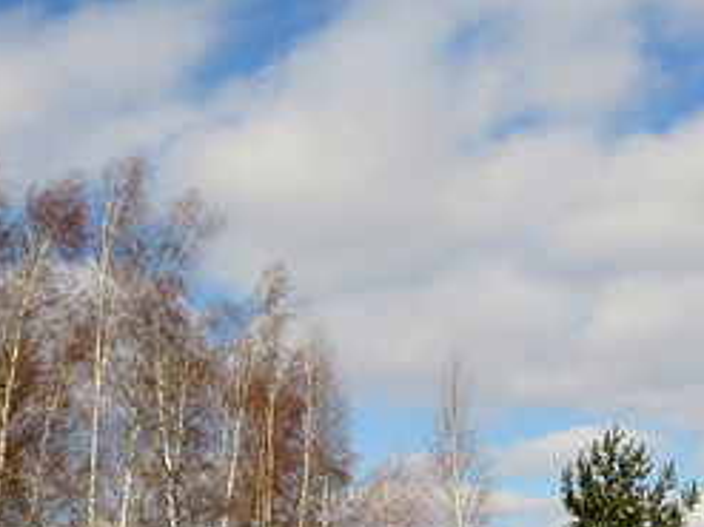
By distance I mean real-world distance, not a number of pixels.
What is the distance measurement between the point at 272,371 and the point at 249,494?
329 centimetres

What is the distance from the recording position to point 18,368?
30494 millimetres

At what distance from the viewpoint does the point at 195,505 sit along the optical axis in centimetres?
3296

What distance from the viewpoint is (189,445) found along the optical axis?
3320cm

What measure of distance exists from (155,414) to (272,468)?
3.71m

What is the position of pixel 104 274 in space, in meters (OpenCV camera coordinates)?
(-5.89, 0.28, 31.52)

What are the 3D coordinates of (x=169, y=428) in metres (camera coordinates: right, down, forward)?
(-4.41, 4.01, 32.06)

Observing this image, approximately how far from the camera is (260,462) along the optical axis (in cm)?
3341

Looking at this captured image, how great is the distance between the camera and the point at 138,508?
32.7 m

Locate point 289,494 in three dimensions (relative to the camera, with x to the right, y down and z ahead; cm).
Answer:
(-163, 604, 3452)

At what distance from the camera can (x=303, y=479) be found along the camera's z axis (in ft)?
110

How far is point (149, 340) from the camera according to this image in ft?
104

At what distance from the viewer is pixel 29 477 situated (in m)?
32.1

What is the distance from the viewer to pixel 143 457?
1300 inches
